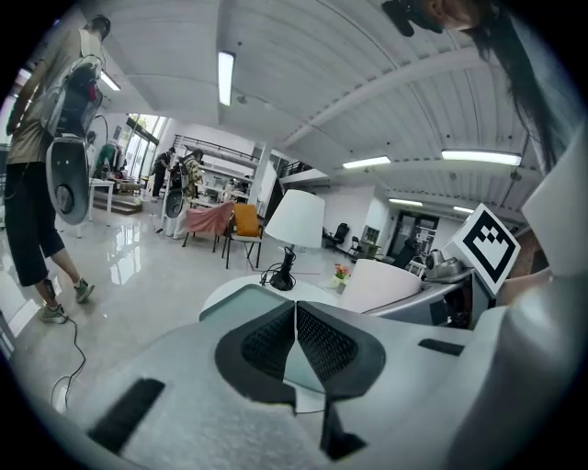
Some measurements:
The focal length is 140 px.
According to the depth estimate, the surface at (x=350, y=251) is 16 feet from the camera.
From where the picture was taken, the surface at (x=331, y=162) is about 13 feet away.
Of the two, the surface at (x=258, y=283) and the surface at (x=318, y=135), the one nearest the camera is the surface at (x=258, y=283).
